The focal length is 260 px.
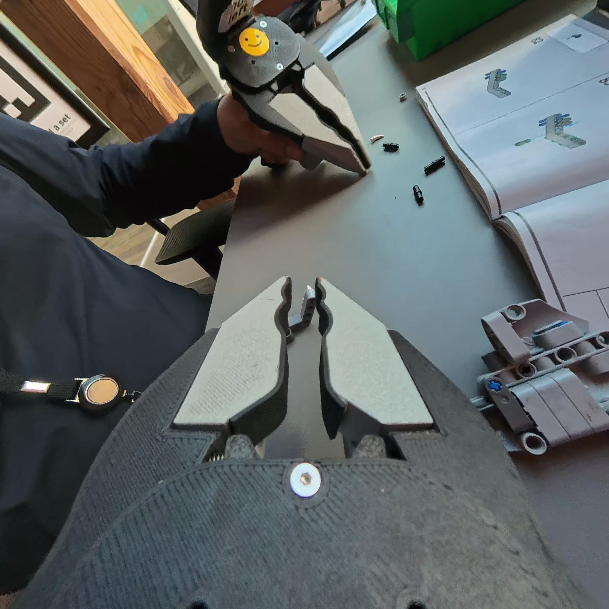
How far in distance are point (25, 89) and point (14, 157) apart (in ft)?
1.46

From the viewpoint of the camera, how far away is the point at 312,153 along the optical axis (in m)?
0.24

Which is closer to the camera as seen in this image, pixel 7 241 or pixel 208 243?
pixel 7 241

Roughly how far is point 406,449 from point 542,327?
0.357ft

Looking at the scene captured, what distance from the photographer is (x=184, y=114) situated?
1.029ft

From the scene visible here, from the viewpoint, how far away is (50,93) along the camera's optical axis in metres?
0.52

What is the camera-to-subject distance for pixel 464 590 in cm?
3.8

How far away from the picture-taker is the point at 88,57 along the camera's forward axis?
654 mm

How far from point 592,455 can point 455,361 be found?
2.25 inches

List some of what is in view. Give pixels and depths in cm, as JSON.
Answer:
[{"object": "short grey beam", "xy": [307, 308], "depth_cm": 17.9}, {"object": "larger grey assembly", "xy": [543, 379], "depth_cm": 10.7}]

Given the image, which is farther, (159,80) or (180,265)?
(180,265)

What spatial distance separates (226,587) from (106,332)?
0.935ft

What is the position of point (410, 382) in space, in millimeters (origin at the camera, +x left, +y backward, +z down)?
(-31, -75, 23)

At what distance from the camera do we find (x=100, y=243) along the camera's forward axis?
267.7 centimetres

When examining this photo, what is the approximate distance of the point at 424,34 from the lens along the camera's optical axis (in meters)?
0.28

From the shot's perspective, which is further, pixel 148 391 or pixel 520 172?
pixel 520 172

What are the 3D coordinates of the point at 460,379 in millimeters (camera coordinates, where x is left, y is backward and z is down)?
(-82, -133, 39)

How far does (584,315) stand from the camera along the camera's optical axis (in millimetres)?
118
